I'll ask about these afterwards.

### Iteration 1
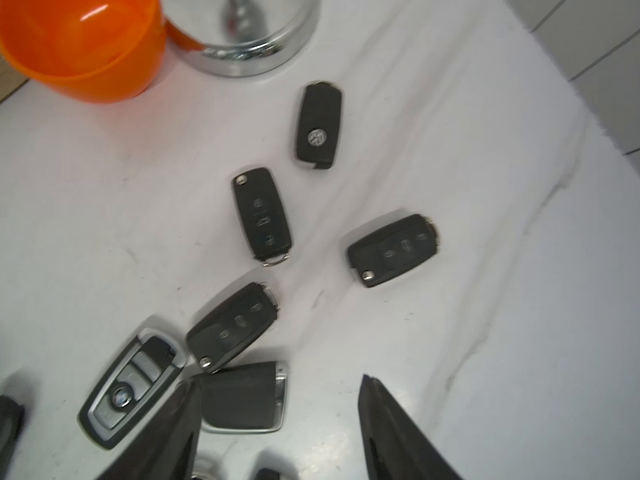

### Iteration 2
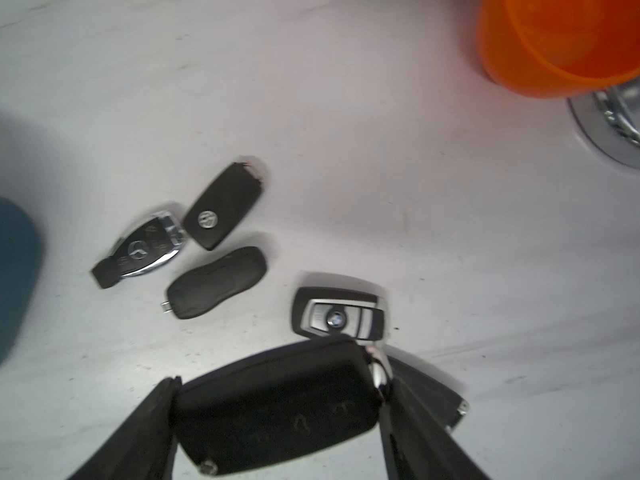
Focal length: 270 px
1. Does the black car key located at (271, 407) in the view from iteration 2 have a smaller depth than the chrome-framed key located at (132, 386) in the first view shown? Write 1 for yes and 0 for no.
1
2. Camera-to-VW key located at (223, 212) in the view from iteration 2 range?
20 cm
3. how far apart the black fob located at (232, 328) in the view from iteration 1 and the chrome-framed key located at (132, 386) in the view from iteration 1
7 cm
